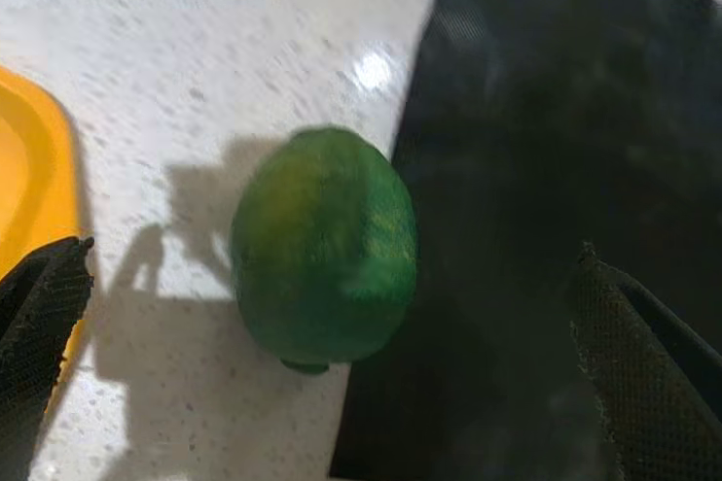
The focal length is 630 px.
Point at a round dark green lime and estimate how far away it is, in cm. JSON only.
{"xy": [323, 245], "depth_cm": 19.4}
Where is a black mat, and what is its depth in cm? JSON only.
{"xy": [577, 189], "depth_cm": 29.2}
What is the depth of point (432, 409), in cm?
26.7
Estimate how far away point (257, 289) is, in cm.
20.8
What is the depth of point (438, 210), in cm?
27.1
